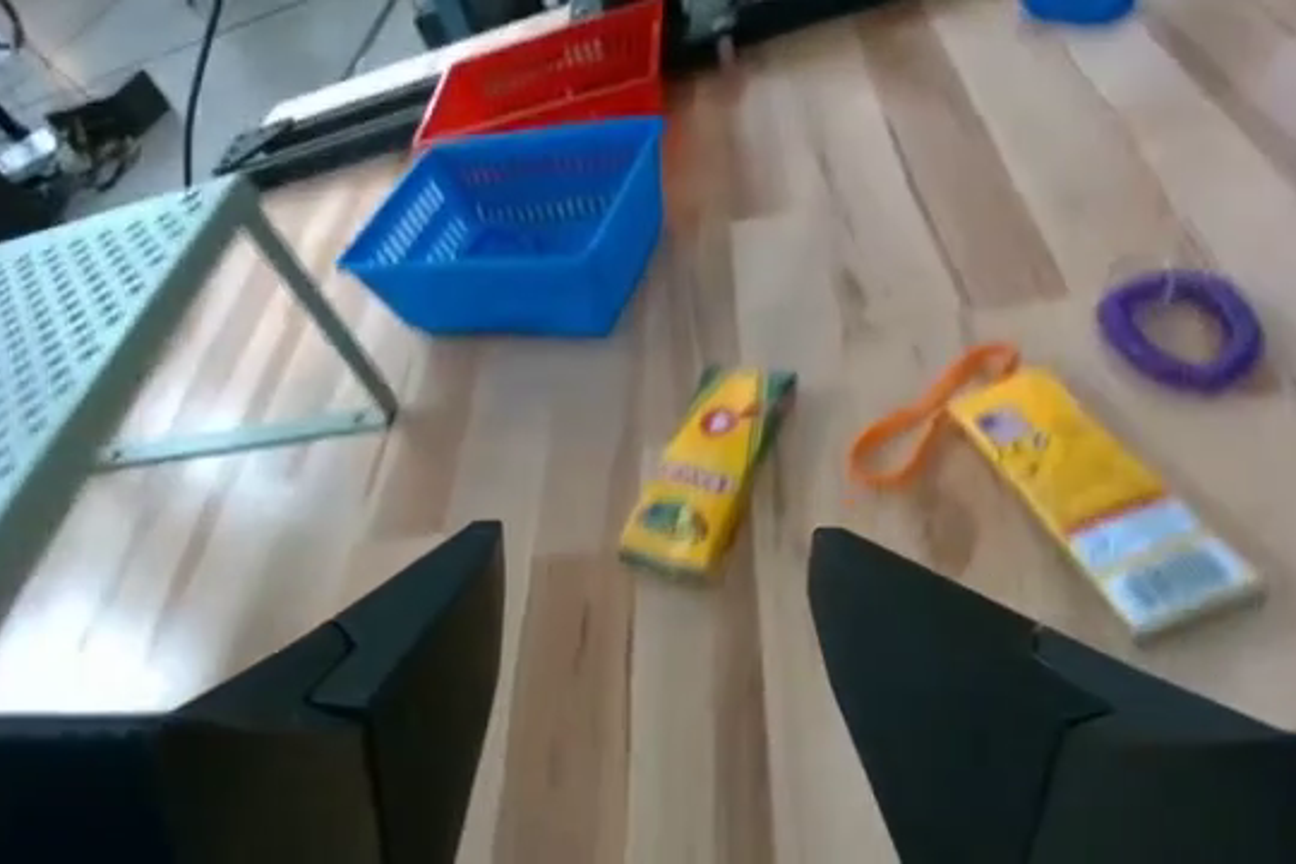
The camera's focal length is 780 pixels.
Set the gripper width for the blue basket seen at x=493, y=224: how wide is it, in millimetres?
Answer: 159 mm.
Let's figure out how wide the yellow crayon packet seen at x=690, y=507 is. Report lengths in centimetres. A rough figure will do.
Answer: 4 cm.
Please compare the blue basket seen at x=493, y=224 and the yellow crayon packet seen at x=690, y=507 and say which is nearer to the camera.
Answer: The yellow crayon packet.
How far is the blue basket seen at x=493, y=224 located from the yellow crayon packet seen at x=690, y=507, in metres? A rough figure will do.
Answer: 0.26 m.
